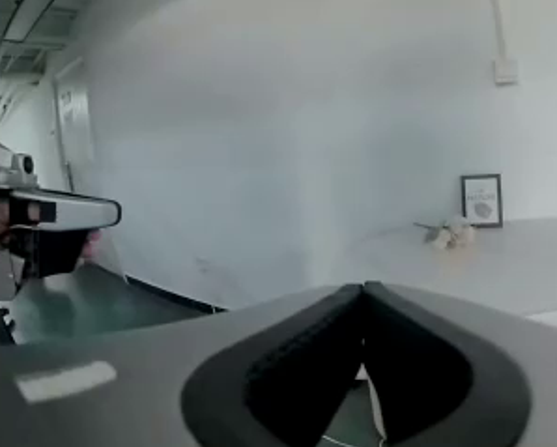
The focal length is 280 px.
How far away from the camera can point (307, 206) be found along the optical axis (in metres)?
1.36

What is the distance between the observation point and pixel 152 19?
1.62 m

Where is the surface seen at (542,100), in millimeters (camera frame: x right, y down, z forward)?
(899, -384, 632)

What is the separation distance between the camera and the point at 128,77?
6.325ft

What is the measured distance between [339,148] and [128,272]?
2543mm

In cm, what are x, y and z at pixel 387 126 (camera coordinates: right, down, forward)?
(41.9, -37.2, 100.1)

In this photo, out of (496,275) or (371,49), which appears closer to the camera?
(496,275)

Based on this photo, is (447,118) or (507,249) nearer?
(507,249)

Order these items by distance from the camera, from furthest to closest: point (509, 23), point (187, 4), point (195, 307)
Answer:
point (195, 307)
point (187, 4)
point (509, 23)

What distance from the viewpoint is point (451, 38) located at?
2.410ft

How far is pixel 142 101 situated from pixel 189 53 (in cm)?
59.3

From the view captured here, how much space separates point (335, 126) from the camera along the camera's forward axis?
1.13m

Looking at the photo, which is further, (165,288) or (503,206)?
(165,288)

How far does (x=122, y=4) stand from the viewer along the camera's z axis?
70.79 inches

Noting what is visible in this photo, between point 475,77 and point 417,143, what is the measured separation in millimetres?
337

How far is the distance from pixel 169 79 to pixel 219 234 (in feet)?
3.29

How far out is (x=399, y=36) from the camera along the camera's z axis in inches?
33.06

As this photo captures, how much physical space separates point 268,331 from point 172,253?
2.27 metres

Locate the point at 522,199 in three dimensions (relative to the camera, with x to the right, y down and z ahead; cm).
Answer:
(88.5, -4.1, 80.4)

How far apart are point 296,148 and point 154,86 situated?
1.18 m

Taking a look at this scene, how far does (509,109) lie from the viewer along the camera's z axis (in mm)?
716

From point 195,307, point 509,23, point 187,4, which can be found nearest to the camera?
point 509,23

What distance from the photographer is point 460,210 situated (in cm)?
95.8
